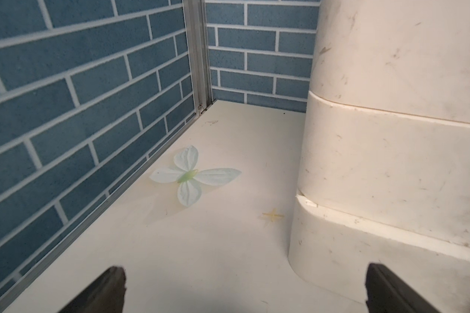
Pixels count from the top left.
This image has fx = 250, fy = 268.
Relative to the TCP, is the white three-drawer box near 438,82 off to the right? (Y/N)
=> Y.
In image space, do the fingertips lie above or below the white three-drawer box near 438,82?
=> Below.
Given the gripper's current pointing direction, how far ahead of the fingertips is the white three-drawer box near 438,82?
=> 6.1 centimetres.
